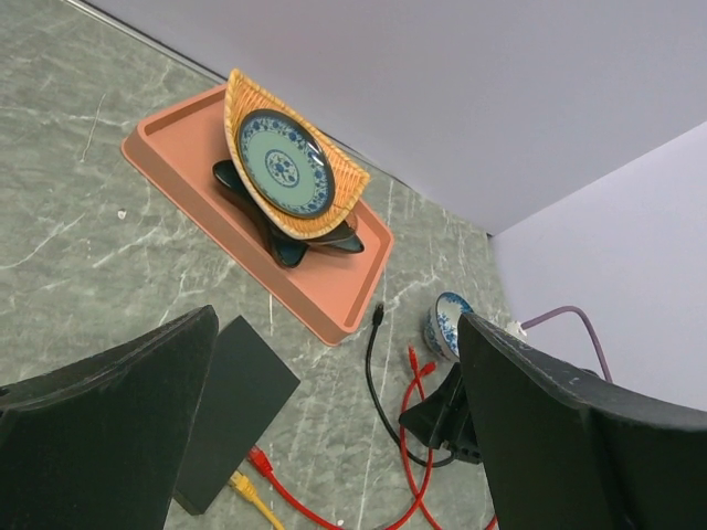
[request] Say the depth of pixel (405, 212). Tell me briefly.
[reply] Depth: 83.0 cm.
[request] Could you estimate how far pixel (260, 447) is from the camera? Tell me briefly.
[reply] Its depth is about 43.5 cm.
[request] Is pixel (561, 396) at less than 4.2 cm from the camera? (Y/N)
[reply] N
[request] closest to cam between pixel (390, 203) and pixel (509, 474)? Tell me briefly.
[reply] I'd say pixel (509, 474).
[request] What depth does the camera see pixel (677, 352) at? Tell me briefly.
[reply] 72.9 cm, roughly.
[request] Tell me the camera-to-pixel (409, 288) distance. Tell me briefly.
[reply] 72.6 cm from the camera.
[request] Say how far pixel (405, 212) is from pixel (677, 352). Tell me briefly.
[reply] Estimated: 52.7 cm.
